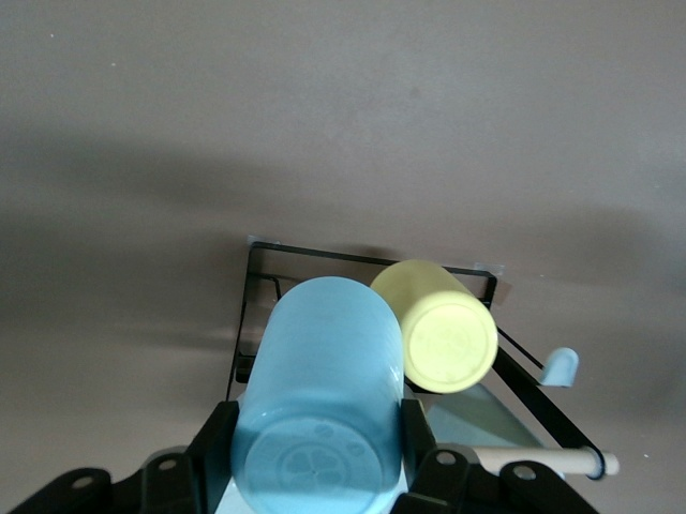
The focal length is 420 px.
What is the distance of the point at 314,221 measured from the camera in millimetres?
355

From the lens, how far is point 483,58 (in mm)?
336

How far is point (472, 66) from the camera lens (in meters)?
0.337

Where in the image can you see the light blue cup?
(322, 396)

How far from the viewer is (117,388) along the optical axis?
37.3 centimetres

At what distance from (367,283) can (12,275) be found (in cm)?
29.0

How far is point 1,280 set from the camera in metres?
0.328

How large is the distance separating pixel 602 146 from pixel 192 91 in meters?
0.358

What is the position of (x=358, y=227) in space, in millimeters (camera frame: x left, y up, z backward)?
(-11, 30, -363)

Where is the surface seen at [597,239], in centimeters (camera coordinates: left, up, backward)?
(-24.8, 2.2, -40.8)

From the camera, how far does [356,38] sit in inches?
12.44

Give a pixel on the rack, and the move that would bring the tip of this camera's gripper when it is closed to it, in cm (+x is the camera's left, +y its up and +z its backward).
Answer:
(257, 312), offset (6.9, 1.7, -20.7)

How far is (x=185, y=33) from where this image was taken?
296 millimetres

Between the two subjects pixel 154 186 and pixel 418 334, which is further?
pixel 154 186

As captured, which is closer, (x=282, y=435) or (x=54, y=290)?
(x=282, y=435)

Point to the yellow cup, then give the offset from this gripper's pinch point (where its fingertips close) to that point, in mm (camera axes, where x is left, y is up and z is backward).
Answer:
[437,327], offset (-59, 28, -56)

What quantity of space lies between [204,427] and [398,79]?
293 mm

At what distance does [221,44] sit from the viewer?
30.2cm

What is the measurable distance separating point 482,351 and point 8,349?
0.379 m
